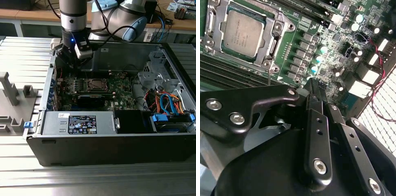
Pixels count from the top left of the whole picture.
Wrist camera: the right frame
distance from the motherboard at pixel <336, 48> to the spot at <362, 101> is roughly 74mm
In camera coordinates, the cpu cover at pixel <264, 15> has a depth of 175mm.
The camera is separated from the motherboard at pixel <336, 48> by 196mm.
The spot at <362, 101> lies at roughly 204mm from the camera.
The depth of the spot at <303, 115> is 103mm.
The front-to-back separation from the spot at <299, 186> back to the spot at <245, 71> is 154mm.
Measured from the camera, the spot at <395, 178> is 79mm away.
